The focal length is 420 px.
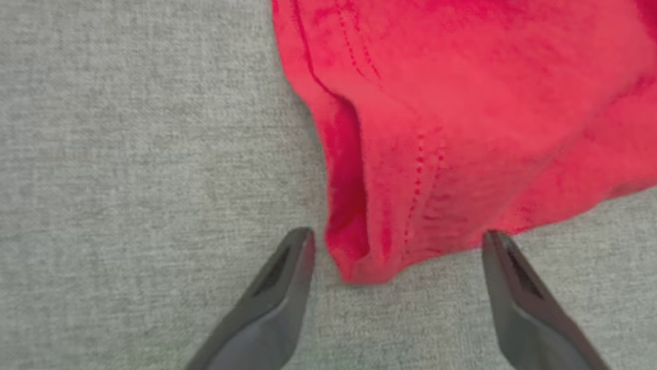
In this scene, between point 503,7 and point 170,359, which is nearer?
point 170,359

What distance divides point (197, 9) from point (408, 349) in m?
0.11

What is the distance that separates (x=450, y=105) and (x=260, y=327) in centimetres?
7.3

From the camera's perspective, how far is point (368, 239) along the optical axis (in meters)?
0.10

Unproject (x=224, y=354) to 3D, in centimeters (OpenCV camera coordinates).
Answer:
(-1.7, 2.8, 6.9)

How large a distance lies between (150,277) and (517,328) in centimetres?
8.7

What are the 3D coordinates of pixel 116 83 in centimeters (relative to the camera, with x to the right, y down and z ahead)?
(-5.5, -2.6, 11.9)

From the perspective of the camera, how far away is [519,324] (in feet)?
0.24

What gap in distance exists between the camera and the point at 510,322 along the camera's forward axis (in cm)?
7.7

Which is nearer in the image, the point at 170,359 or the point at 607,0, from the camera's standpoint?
the point at 170,359

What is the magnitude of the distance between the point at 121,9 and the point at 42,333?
8.6 centimetres

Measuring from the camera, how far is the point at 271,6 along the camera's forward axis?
0.13 metres

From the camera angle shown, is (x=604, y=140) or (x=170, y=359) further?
(x=604, y=140)

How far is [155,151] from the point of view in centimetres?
11.5

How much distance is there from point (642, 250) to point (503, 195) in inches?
2.42

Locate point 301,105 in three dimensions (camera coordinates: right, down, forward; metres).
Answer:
(-0.007, -0.022, 0.122)

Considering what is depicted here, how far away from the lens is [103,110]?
0.383ft

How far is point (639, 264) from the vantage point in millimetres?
122

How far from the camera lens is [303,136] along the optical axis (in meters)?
0.12

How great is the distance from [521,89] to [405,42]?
3.8 cm

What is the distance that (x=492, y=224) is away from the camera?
0.380ft
